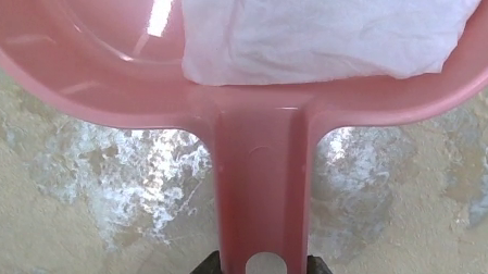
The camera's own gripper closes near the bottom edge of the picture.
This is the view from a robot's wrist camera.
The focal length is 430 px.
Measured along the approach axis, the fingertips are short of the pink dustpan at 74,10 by 38 mm.
